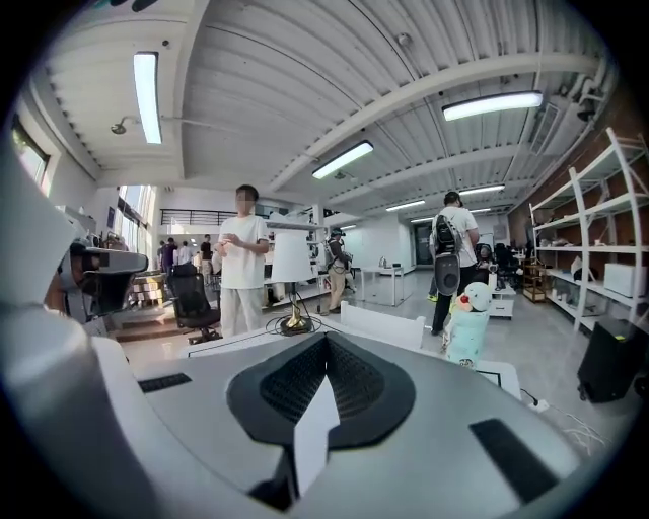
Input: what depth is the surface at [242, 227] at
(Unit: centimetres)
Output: 121.7 centimetres
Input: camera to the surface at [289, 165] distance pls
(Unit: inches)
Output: 105.1 inches
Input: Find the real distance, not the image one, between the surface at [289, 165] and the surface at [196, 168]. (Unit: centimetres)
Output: 184.7 centimetres
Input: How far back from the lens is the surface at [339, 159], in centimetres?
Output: 206.8 centimetres
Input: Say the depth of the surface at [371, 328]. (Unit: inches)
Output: 21.5 inches
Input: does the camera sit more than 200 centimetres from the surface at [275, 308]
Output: yes
